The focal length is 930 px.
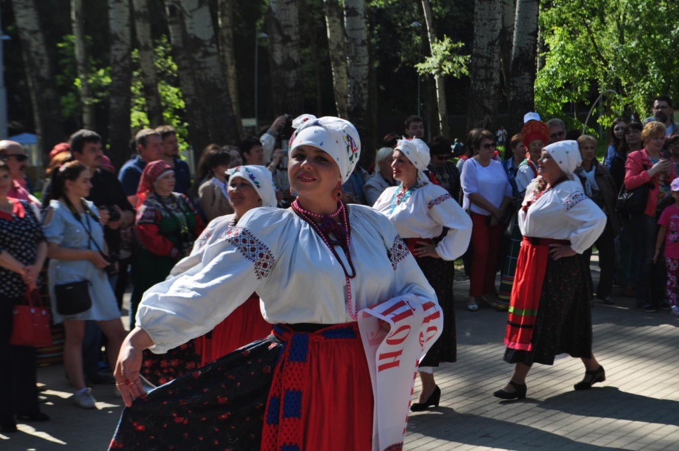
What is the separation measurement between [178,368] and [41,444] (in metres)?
1.00

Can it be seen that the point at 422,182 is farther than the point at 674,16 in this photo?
No

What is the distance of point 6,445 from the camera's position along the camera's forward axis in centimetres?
603

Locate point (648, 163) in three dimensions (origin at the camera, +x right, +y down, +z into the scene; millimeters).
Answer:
(3497, -701, 10461)

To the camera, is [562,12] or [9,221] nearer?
[9,221]

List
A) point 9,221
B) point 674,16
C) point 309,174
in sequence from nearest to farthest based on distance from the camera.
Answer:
1. point 309,174
2. point 9,221
3. point 674,16

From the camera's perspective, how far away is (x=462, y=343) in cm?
886

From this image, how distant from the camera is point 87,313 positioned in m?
7.02

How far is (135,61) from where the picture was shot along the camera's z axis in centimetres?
3203

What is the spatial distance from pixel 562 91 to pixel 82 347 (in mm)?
24257

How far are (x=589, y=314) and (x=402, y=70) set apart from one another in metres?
43.4

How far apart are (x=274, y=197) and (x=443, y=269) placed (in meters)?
1.51

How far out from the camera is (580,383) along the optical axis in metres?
7.21

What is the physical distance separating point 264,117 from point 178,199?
46049mm

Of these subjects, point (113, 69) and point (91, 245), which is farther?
point (113, 69)

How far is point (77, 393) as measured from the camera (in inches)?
274

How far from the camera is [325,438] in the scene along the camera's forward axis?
363cm

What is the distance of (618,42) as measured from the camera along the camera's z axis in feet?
90.4

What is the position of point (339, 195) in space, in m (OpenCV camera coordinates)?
(0.00, -0.12, 3.87)

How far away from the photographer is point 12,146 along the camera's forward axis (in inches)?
296

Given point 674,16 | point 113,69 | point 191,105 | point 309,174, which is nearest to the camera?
point 309,174

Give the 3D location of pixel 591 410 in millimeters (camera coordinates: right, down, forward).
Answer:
(1820, 1335, 6691)

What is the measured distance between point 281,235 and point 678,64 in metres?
23.9
